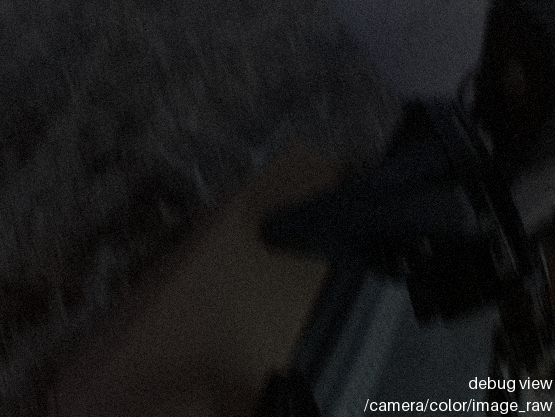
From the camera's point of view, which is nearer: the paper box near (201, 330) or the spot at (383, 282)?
the paper box near (201, 330)

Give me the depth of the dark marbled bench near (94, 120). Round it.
approximately 20 centimeters

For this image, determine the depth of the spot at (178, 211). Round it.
approximately 22 centimeters

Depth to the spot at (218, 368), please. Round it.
approximately 10 centimeters

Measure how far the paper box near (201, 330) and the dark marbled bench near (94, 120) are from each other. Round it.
approximately 17 centimeters

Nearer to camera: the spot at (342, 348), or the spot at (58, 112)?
the spot at (58, 112)

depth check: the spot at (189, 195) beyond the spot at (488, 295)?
yes

